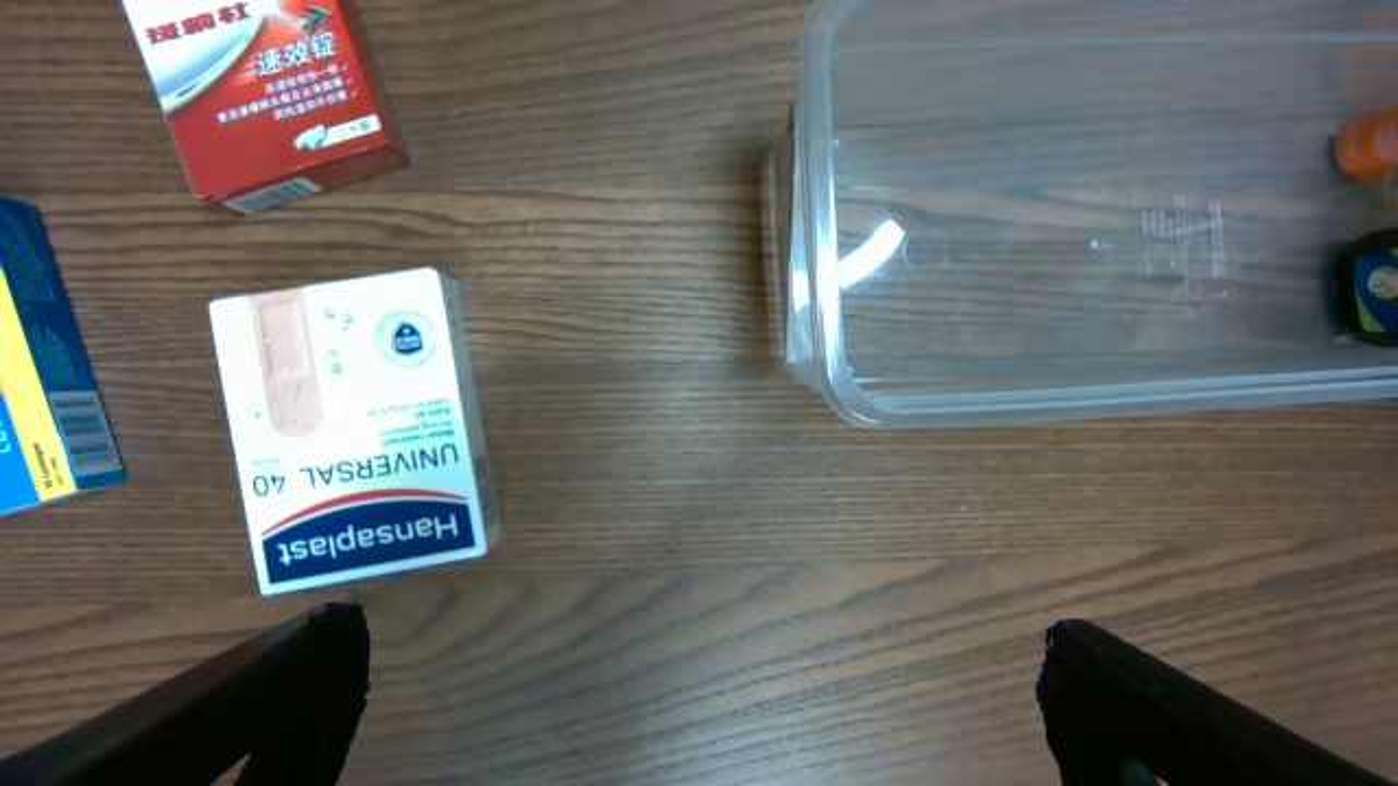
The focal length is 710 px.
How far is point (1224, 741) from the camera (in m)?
0.064
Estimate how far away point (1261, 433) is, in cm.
32.9
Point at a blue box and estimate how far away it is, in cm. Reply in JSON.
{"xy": [33, 359], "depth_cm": 24.9}
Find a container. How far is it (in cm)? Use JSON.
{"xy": [1049, 241], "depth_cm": 31.6}
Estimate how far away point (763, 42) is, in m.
0.301
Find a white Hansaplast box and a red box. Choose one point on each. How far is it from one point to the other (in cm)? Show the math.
White Hansaplast box: pixel (350, 459), depth ≈ 25.3 cm
Red box: pixel (263, 99), depth ≈ 25.4 cm
Gap in the image plane ≈ 13.4 cm
Depth gap = 25.4 − 25.3 = 0.1 cm
Total distance = √(gap in the image plane² + depth gap²) = √(13.4² + 0.1²) = 13.4 cm
